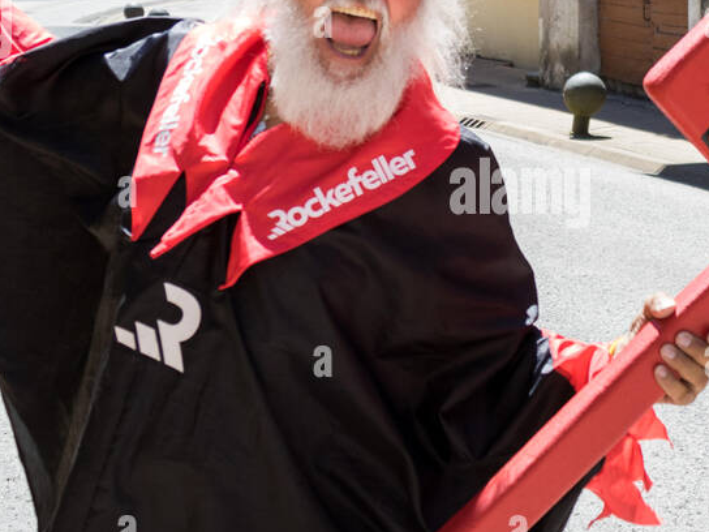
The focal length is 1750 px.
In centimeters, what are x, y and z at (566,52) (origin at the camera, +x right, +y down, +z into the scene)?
(233, -236, 1924)

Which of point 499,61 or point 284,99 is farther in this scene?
point 499,61

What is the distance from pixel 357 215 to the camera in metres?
2.91

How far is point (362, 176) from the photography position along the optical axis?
292 centimetres

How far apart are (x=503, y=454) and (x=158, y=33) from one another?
3.43 ft

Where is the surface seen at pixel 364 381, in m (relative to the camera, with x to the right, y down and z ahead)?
(0.02, 0.19, 2.92)

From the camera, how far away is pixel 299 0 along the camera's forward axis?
307cm

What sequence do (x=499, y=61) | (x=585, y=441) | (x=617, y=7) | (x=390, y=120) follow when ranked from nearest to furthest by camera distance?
(x=585, y=441)
(x=390, y=120)
(x=617, y=7)
(x=499, y=61)

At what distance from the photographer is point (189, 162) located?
3023 mm

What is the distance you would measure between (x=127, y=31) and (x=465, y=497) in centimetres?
109

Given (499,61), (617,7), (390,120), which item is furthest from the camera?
(499,61)

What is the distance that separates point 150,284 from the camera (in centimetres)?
294

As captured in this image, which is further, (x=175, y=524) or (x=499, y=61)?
(x=499, y=61)

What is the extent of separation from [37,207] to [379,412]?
32.9 inches

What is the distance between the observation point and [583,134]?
1560cm

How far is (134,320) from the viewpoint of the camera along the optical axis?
2952 millimetres

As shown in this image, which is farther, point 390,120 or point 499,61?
point 499,61

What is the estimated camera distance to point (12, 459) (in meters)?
6.39

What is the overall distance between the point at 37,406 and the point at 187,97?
2.19 ft

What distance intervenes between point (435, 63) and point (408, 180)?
366 millimetres

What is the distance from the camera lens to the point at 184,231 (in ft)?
9.59

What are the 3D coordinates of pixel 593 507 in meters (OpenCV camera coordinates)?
(0.81, 0.82, 5.90)

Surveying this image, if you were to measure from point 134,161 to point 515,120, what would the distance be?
13803 millimetres
